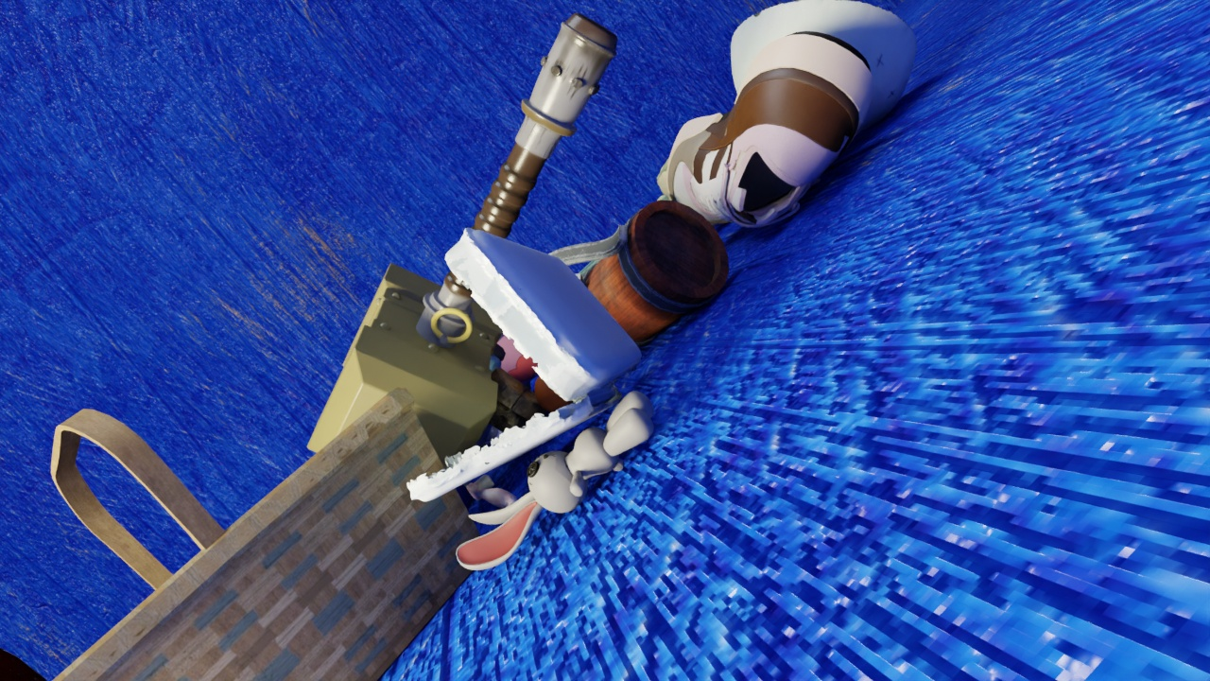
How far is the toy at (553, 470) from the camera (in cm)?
40.0
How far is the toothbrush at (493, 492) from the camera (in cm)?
57.4
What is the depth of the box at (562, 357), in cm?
46.8
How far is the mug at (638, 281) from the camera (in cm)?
64.0
